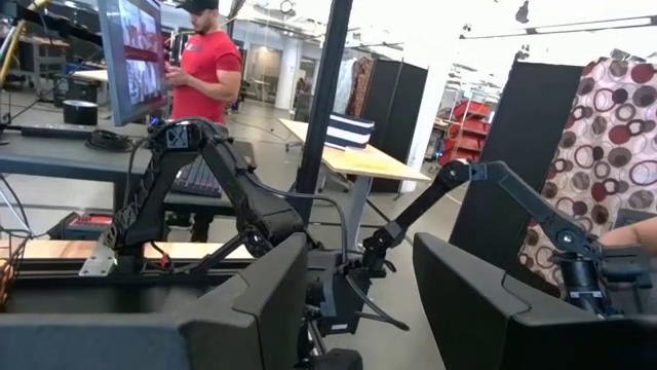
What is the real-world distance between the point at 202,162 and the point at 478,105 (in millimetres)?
4953

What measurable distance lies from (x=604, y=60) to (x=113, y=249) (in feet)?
8.44

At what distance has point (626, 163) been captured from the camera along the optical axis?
175.1cm

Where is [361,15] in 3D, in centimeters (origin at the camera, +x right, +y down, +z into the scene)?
(45.7, -258.4, 496.9)

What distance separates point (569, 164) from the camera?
2046mm

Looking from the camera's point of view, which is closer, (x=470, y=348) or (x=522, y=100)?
(x=470, y=348)

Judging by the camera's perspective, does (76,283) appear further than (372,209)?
No

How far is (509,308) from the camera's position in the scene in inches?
2.36

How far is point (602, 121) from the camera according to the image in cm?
190.1

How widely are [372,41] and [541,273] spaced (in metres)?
4.14

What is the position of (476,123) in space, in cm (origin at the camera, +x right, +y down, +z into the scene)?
(227.6, -100.7, 518.6)

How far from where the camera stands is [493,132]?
2.54m

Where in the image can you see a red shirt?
(203, 72)

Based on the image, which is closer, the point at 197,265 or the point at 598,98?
the point at 197,265

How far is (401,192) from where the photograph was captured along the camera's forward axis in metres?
4.79

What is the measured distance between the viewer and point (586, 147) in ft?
6.43

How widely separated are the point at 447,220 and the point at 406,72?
2.06 metres

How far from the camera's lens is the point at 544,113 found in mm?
2241
